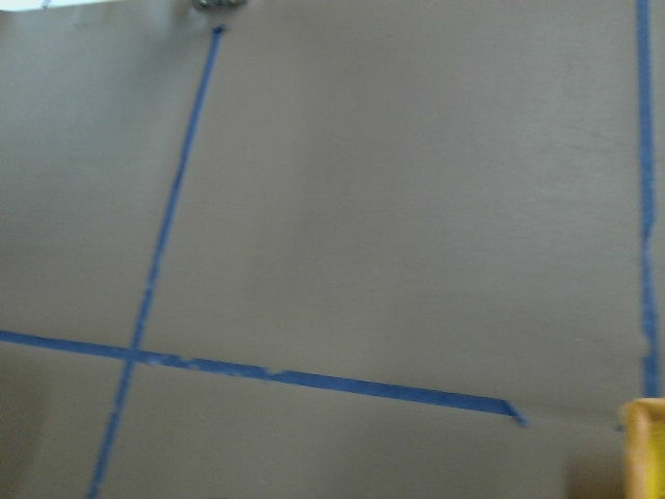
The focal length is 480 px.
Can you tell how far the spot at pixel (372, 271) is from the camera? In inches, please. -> 15.3in
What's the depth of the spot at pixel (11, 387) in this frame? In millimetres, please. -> 432mm
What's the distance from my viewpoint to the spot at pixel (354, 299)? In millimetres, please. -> 385mm
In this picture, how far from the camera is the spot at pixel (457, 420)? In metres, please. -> 0.339m
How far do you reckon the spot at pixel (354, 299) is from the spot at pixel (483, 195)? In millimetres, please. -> 134mm
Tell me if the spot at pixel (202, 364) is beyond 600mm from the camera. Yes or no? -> no
